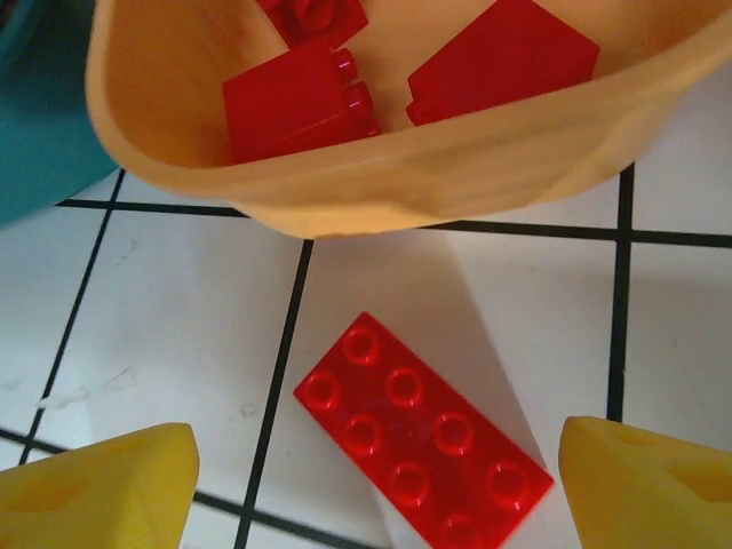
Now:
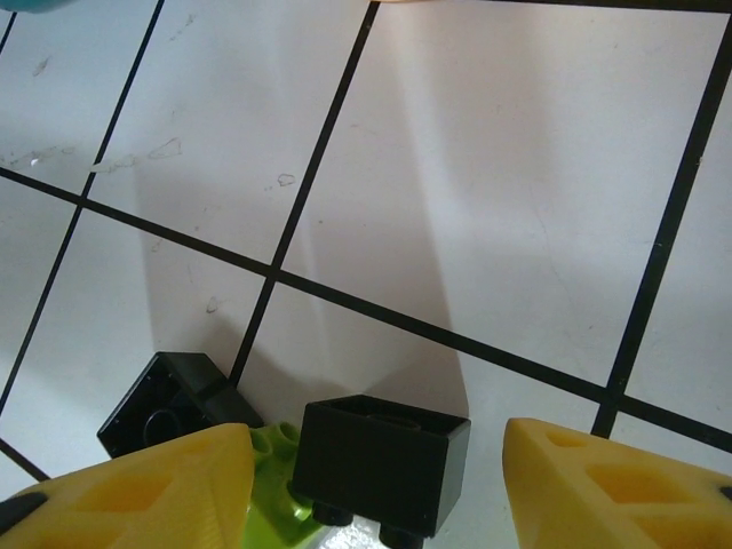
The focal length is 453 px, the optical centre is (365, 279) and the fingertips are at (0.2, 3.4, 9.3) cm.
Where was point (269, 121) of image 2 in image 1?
[224, 349]
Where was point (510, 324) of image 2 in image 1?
out of view
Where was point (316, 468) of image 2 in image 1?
out of view
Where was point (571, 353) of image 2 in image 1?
out of view
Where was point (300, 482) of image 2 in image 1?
out of view
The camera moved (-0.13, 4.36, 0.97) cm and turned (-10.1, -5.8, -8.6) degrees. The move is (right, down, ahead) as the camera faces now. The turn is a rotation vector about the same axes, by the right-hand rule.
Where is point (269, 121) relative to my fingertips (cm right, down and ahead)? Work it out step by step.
Match in image 1: (224, 349)
Lens distortion: small
With the camera's turn undone = (224, 349) rotated by (10.1, 5.8, 8.6) degrees = (271, 250)
Disparity in y = 250 - 121 = 129 px
Pixels from centre = 250 - 279 = -29 px
Depth = (focal length * move down - pixels from centre * move ahead) / disparity = (453 * 4.36 - (-29) * 0.97) / 129 = (1975.08 - (-28.13)) / 129 = 2003.21 / 129 = 15.5 cm
Right of the camera = (x - centre x) * depth / focal length = (269 - 365) * 15.5 / 453 = -3.3 cm
Down from the camera = (y - centre y) * depth / focal length = (121 - 279) * 15.5 / 453 = -5.4 cm
From the fingertips = (right, down, depth) - fingertips = (-3.3, -5.4, 15.5) - (0.2, 3.4, 9.3) = (-3.5, -8.8, 6.2) cm
Is that point where the fingertips would close? no
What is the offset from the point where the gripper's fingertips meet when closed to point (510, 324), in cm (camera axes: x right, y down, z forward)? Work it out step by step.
Match in image 1: out of view, so can't triangulate
Depth by eye ≈ 11.5 cm
Right of the camera = (x - centre x) * depth / focal length = (510 - 365) * 11.5 / 453 = 3.7 cm
Down from the camera = (y - centre y) * depth / focal length = (324 - 279) * 11.5 / 453 = 1.1 cm
From the fingertips = (right, down, depth) - fingertips = (3.7, 1.1, 11.5) - (0.2, 3.4, 9.3) = (3.5, -2.3, 2.2) cm
Is that point where the fingertips would close? no
